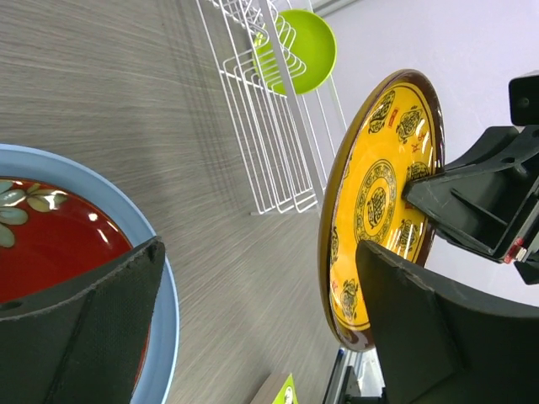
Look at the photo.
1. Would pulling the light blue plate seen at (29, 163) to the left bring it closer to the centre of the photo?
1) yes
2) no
2
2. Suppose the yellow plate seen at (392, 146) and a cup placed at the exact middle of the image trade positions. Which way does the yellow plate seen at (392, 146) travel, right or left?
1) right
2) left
2
